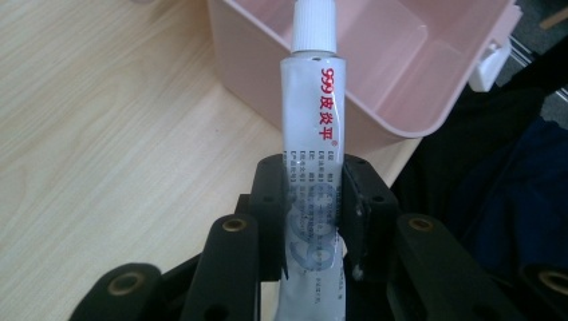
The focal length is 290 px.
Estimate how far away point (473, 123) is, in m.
0.371
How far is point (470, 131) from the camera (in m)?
0.371
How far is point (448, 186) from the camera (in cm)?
37.0
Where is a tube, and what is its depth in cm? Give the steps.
Pixel: (312, 290)
Edge pixels: (284, 160), (342, 160)
Apparent size = 342 - 284 = 58 px
Actual size ≈ 1.8 cm
Depth = focal length · actual size / apparent size = 290 · 1.8 / 58 = 9.0 cm
